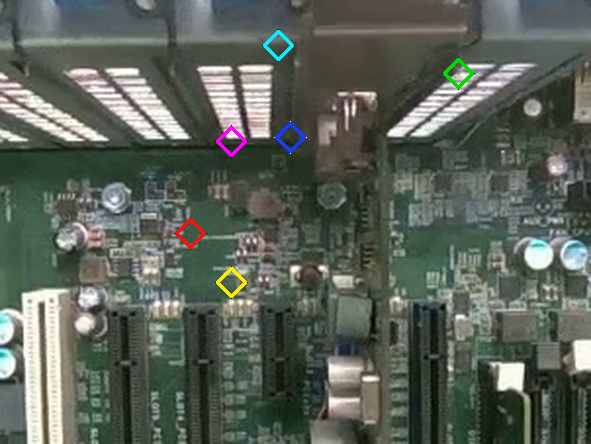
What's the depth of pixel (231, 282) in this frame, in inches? 8.3 inches
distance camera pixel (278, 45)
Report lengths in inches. 4.3 inches
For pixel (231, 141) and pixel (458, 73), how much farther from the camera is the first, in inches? 3.0 inches
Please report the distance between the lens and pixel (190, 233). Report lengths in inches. 8.3 inches
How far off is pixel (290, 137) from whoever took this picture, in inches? 7.8 inches
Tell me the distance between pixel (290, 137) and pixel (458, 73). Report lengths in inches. 3.1 inches
